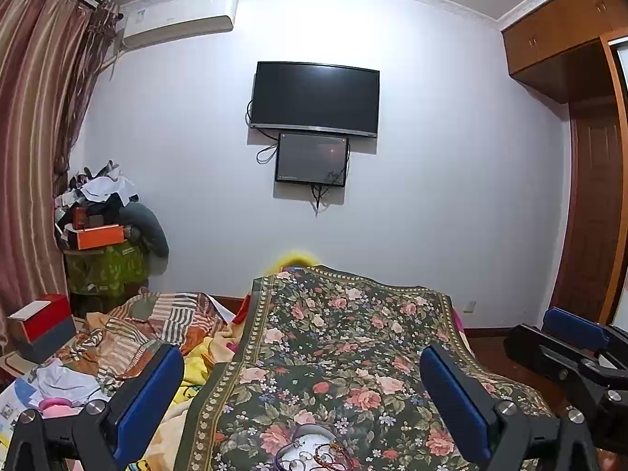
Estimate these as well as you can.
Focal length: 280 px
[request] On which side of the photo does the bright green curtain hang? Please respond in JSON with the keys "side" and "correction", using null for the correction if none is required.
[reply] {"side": "left", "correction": "The curtain is not bright green; it has reddish-brown and beige stripes."}
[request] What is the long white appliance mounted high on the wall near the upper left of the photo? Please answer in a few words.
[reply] An air conditioner
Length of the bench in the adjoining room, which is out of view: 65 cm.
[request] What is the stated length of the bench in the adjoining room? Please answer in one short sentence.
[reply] The stated length of the bench is 65 cm.
[request] the smaller screen at pixel <311, 158> how wide
Use mm. Tell me briefly.
[reply] I'd estimate 389 millimeters.
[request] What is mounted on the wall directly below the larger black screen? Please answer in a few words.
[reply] A smaller dark screen
